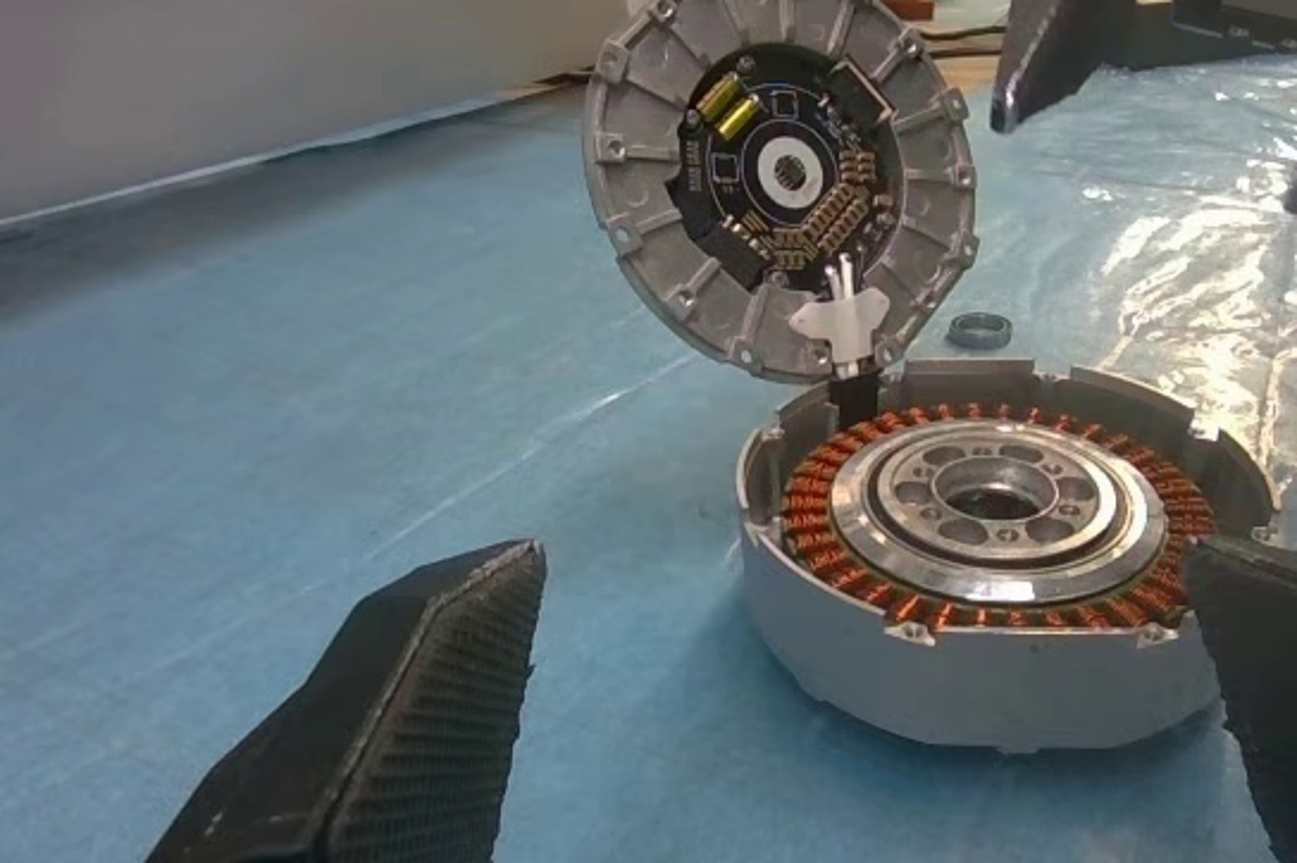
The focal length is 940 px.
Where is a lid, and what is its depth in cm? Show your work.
Pixel: (776, 148)
Opposite edges: (636, 18), (927, 317)
Size in the image = √((927 - 636)² + (317 - 18)²) = 417 px
Actual size ≈ 8.7 cm
Distance from the camera = focal length × actual size / size in the image = 940 × 8.7 / 417 = 19.6 cm
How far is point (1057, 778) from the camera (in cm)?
15.3
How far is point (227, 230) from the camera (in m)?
0.452
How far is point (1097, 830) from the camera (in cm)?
14.5
